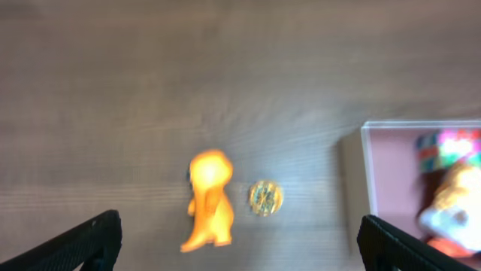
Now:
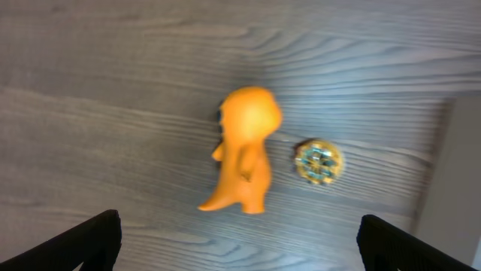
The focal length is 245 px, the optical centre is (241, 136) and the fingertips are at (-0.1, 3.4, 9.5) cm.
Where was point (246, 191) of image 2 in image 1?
[215, 225]
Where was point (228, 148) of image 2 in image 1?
[198, 196]
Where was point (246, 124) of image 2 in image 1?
[207, 175]
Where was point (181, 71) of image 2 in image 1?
[158, 152]
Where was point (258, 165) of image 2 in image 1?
[220, 204]
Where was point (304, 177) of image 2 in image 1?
[258, 213]
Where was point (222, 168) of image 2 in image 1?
[196, 215]
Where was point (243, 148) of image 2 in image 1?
[208, 193]
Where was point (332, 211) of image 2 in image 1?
[286, 237]
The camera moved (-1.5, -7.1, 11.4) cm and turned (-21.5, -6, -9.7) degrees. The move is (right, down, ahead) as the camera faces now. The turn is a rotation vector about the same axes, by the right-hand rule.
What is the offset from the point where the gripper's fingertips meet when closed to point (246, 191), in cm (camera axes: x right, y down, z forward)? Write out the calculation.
Same point in image 1: (215, 225)
Lens distortion: small
Corrected for the turn = (215, 225) rotated by (21.5, 6, 9.7) degrees = (236, 126)
Disparity in y = 126 − 191 = -65 px
Pixels from centre = 126 − 136 = -10 px
Depth = (focal length × move down − pixels from centre × move ahead) / disparity = (245 × (-7.1) − (-10) × 11.4) / (-65) = (-1739.5 − (-114)) / (-65) = -1625.5 / (-65) = 25.0 cm
Right of the camera = (x − centre x) × depth / focal length = (246 − 241) × 25.0 / 245 = 0.5 cm
Down from the camera = (y − centre y) × depth / focal length = (191 − 136) × 25.0 / 245 = 5.6 cm
Offset = (right, down, depth) − fingertips = (0.5, 5.6, 25.0) − (-0.1, 3.4, 9.5) = (0.6, 2.2, 15.5) cm
Between the fingers? no
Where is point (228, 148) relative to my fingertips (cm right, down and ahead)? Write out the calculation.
Same point in image 1: (198, 196)
Lens distortion: small
Corrected for the turn = (198, 196) rotated by (21.5, 6, 9.7) degrees = (223, 97)
Disparity in y = 97 − 148 = -51 px
Pixels from centre = 97 − 136 = -39 px
Depth = (focal length × move down − pixels from centre × move ahead) / disparity = (245 × (-7.1) − (-39) × 11.4) / (-51) = (-1739.5 − (-444.6)) / (-51) = -1294.9 / (-51) = 25.4 cm
Right of the camera = (x − centre x) × depth / focal length = (228 − 241) × 25.4 / 245 = -1.3 cm
Down from the camera = (y − centre y) × depth / focal length = (148 − 136) × 25.4 / 245 = 1.2 cm
Offset = (right, down, depth) − fingertips = (-1.3, 1.2, 25.4) − (-0.1, 3.4, 9.5) = (-1.2, -2.2, 15.9) cm
Between the fingers? no
